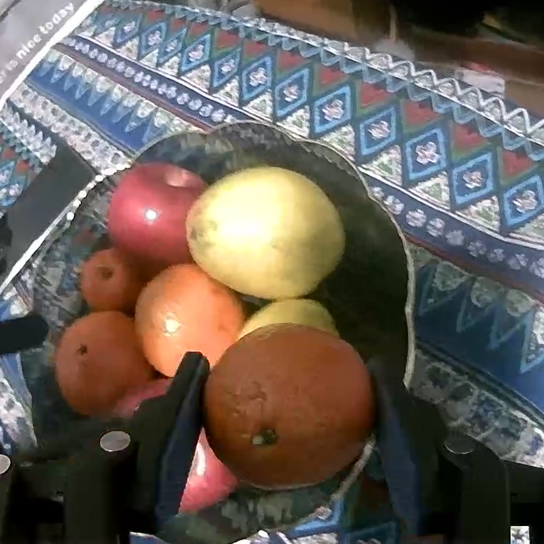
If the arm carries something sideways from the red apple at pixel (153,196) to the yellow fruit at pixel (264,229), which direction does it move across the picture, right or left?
Right.
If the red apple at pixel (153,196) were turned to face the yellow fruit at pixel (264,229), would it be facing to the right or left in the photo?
Right.
